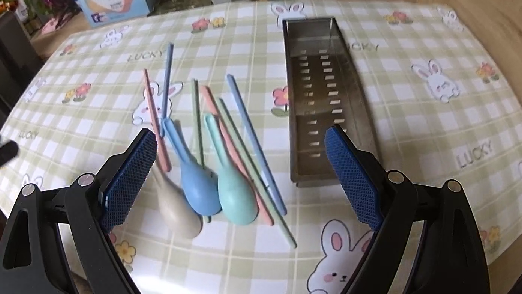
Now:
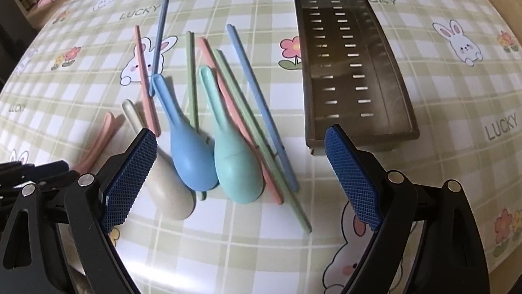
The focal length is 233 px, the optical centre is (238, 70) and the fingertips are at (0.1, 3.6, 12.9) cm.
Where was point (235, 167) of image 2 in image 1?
[235, 196]
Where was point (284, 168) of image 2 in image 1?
[274, 197]
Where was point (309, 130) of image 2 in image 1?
[293, 164]
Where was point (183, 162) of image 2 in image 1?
[192, 192]
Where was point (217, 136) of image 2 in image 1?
[220, 172]
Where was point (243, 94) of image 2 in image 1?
[240, 137]
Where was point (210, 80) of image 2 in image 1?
[213, 125]
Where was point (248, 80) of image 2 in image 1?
[245, 125]
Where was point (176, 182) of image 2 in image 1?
[186, 208]
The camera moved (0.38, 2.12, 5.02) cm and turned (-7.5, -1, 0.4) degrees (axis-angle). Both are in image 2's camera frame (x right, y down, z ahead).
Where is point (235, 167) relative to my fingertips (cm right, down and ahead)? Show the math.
Match in image 1: (235, 196)
Lens distortion: too large to triangulate
Depth by eye ≈ 17.8 cm
Right of the camera ≈ -0.2 cm
Down from the camera ≈ 7.9 cm
Offset = (right, down, depth) − fingertips = (-0.2, 7.9, 17.8) − (0.1, 3.6, 12.9) = (-0.3, 4.3, 4.9) cm
Is that point where the fingertips would close? no
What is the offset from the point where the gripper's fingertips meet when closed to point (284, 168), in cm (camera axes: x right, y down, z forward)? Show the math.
Match in image 1: (274, 197)
Lens distortion: too large to triangulate
Depth by eye ≈ 18.8 cm
Right of the camera ≈ 4.0 cm
Down from the camera ≈ 8.6 cm
Offset = (right, down, depth) − fingertips = (4.0, 8.6, 18.8) − (0.1, 3.6, 12.9) = (3.9, 5.0, 5.9) cm
Is that point where the fingertips would close? no
